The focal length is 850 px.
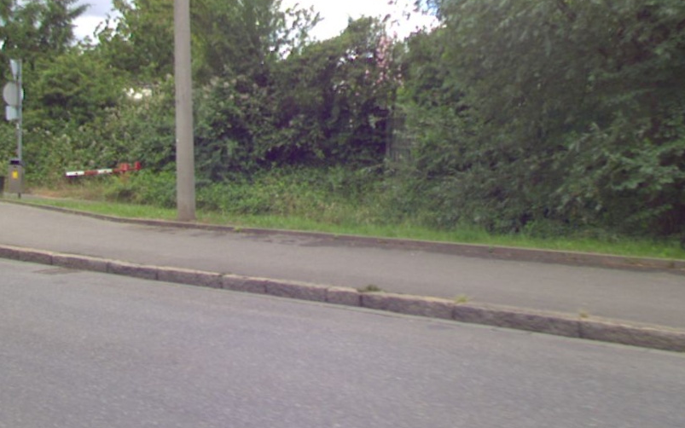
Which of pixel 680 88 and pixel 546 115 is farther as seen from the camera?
pixel 546 115

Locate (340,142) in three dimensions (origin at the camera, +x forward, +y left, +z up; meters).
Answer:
(24.77, 0.08, 2.02)

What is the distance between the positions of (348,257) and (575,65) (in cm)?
425

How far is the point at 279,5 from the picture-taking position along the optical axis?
81.3 feet

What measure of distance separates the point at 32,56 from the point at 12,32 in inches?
49.2

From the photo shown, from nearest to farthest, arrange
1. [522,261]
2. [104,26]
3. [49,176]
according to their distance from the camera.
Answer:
[522,261] < [49,176] < [104,26]

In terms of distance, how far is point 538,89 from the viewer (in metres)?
13.3

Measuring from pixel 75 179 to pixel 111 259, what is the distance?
1595cm

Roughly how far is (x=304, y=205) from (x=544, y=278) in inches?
556

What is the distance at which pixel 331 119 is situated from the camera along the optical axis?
25.4 meters

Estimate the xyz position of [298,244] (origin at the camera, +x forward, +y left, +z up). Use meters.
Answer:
(11.48, 0.61, -0.39)

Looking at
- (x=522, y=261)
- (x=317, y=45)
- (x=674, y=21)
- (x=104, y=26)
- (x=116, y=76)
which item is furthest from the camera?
(x=104, y=26)

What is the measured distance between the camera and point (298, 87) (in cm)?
2477

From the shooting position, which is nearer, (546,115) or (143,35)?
(546,115)

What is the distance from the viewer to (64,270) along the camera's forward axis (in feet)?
36.3

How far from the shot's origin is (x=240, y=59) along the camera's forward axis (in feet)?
82.1

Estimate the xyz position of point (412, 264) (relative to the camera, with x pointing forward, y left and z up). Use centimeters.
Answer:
(962, -76, -54)

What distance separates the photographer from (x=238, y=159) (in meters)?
24.6

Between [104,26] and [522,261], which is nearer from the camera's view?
[522,261]

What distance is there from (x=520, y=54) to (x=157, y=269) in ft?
18.4

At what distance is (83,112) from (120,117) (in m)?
1.27

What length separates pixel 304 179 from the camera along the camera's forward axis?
81.4ft

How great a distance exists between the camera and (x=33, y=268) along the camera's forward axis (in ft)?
37.7
